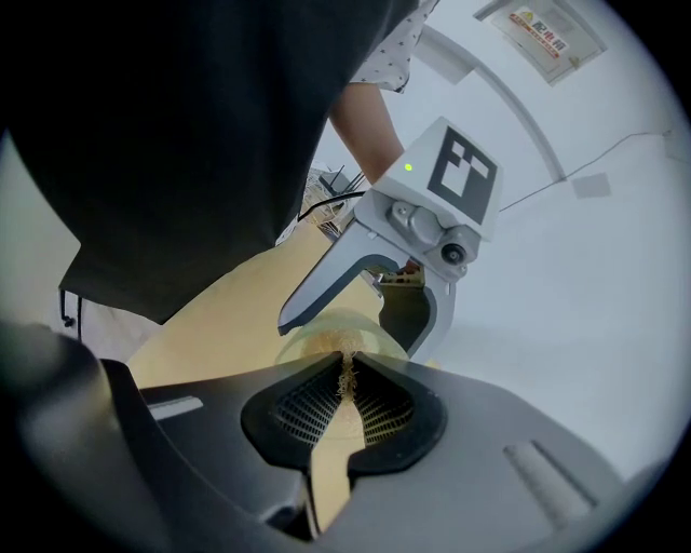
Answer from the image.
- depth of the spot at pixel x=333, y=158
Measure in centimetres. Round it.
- Looks like 102 centimetres.
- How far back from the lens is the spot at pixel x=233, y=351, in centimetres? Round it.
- It's about 22 centimetres away.
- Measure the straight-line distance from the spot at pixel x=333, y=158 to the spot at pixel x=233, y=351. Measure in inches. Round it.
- Close to 48 inches.
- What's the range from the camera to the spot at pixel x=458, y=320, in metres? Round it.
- Roughly 0.55 metres from the viewpoint.
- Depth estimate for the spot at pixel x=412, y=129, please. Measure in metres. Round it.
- Its depth is about 0.72 metres.
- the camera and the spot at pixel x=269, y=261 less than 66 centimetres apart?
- yes
